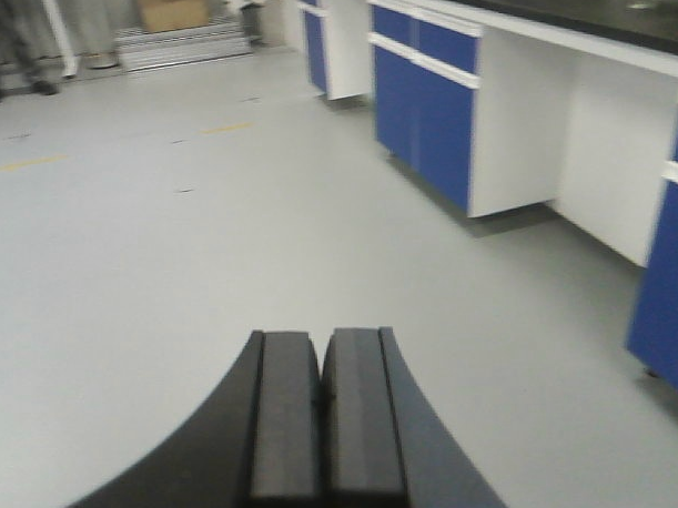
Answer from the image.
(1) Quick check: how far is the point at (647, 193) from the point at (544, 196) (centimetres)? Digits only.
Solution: 35.5
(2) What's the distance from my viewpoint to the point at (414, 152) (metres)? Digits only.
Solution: 2.085
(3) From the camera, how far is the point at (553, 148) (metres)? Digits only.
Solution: 1.752
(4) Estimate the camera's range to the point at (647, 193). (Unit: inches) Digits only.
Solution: 60.1
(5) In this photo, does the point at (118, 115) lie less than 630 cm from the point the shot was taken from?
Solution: yes
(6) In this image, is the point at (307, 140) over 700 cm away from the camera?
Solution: no
